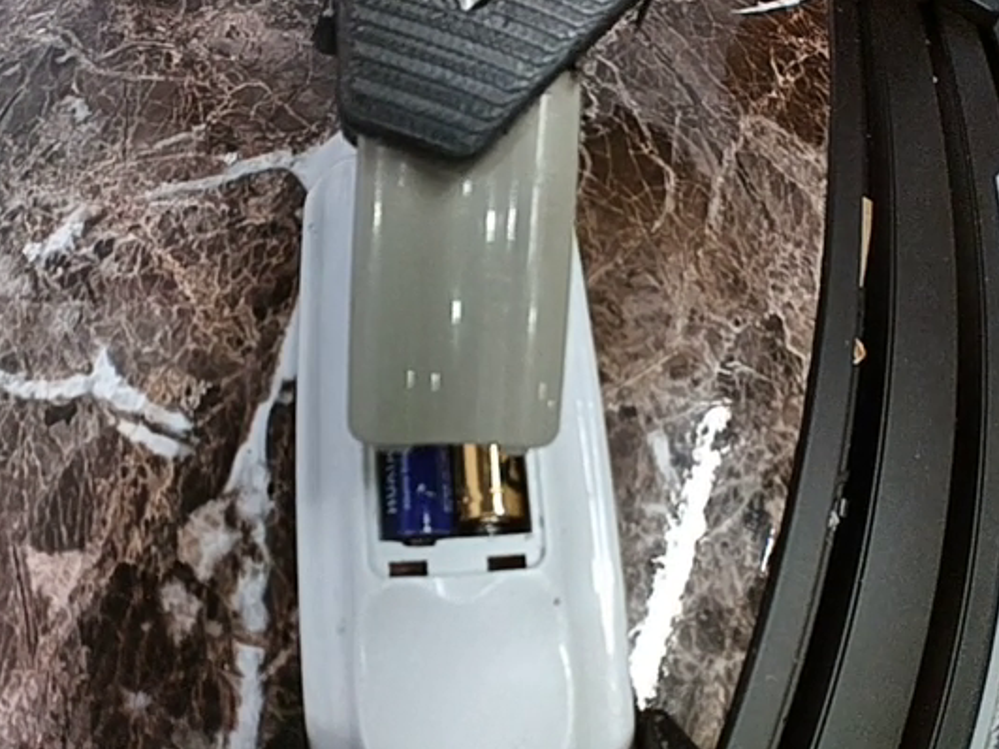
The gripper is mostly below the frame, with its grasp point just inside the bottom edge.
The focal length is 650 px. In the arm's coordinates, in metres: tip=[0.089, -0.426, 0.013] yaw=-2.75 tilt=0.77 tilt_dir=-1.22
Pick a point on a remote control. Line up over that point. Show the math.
Remote control: at (461, 685)
Where the gripper would land: (479, 747)
Error right in the image ≈ -0.003 m
Error up in the image ≈ 0.011 m
Image right, in the arm's axes = (cos(yaw), sin(yaw)) = (cos(-2.75), sin(-2.75)) = (-0.924, -0.382)
Image up, in the arm's axes = (-sin(yaw), cos(yaw)) = (0.382, -0.924)
Move = error right × image right + error up × image up = -0.003 × (-0.924, -0.382) + 0.011 × (0.382, -0.924) = (0.007, -0.009) m
Goal = tip + move = (0.089, -0.426) + (0.007, -0.009) = (0.096, -0.435) m
Length of the move = √(0.007² + (-0.009)²) = 0.011 m
Lined up before the move (within 0.02 m)? 0.011 < 0.02, so yes
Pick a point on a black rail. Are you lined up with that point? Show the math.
Black rail: at (875, 422)
Where the gripper would land: (479, 747)
Error right in the image ≈ 0.084 m
Error up in the image ≈ 0.053 m
Image right, in the arm's axes = (cos(yaw), sin(yaw)) = (cos(-2.75), sin(-2.75)) = (-0.924, -0.382)
Image up, in the arm's axes = (-sin(yaw), cos(yaw)) = (0.382, -0.924)
Move = error right × image right + error up × image up = 0.084 × (-0.924, -0.382) + 0.053 × (0.382, -0.924) = (-0.057, -0.081) m
Goal = tip + move = (0.089, -0.426) + (-0.057, -0.081) = (0.032, -0.507) m
Length of the move = √((-0.057)² + (-0.081)²) = 0.099 m
Lined up (within 0.02 m)? 0.099 ≥ 0.02, so no
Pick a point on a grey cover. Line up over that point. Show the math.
Grey cover: at (452, 309)
Where the gripper would land: (479, 747)
Error right in the image ≈ -0.004 m
Error up in the image ≈ 0.049 m
Image right, in the arm's axes = (cos(yaw), sin(yaw)) = (cos(-2.75), sin(-2.75)) = (-0.924, -0.382)
Image up, in the arm's axes = (-sin(yaw), cos(yaw)) = (0.382, -0.924)
Move = error right × image right + error up × image up = -0.004 × (-0.924, -0.382) + 0.049 × (0.382, -0.924) = (0.022, -0.044) m
Goal = tip + move = (0.089, -0.426) + (0.022, -0.044) = (0.111, -0.470) m
Length of the move = √(0.022² + (-0.044)²) = 0.049 m
Lined up before the move (within 0.02 m)? 0.049 ≥ 0.02, so no
